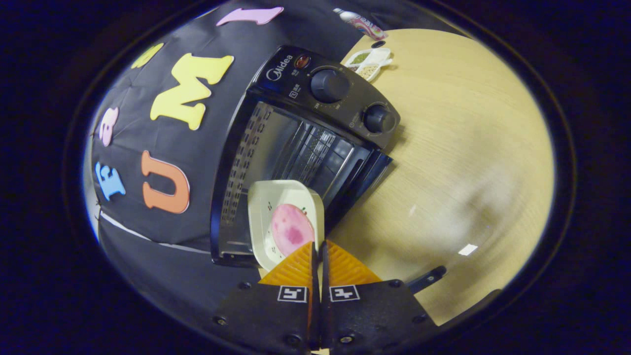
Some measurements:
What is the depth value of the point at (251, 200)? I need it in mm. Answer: 226mm
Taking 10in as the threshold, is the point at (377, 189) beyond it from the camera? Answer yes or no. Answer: no
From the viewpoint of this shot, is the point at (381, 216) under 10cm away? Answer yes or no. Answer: no
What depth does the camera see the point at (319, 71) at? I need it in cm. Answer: 10.3cm
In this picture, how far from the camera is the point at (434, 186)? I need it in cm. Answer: 14.8cm
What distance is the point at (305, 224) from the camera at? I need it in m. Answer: 0.159m
